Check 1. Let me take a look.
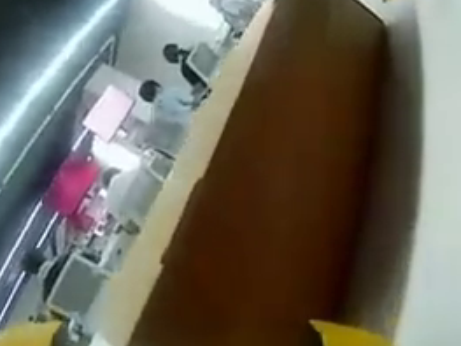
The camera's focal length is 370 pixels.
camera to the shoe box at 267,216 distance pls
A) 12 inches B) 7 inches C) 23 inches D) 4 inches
B
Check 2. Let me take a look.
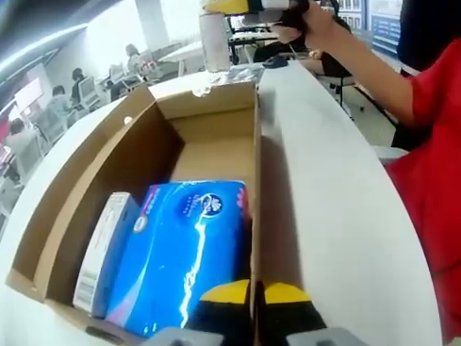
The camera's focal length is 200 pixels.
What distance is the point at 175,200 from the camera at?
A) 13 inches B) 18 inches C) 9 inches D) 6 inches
D
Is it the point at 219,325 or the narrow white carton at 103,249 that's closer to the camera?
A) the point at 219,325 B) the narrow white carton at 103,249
A
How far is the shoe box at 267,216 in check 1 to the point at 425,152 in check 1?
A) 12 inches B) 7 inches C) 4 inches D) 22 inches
C
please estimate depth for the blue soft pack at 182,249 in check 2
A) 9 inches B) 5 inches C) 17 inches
B
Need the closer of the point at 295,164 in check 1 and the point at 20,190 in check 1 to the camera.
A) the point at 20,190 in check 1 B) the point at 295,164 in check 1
B
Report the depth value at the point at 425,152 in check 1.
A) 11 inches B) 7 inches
B
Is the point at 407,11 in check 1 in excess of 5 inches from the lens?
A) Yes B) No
A
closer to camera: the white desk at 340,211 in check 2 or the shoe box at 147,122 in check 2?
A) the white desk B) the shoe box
A
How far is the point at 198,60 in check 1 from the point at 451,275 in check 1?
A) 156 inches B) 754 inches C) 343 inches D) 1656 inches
A
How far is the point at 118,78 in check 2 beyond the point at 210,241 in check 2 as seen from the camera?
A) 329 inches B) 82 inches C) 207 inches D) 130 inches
D
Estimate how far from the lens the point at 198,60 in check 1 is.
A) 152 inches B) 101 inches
A
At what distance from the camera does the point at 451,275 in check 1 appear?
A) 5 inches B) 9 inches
A
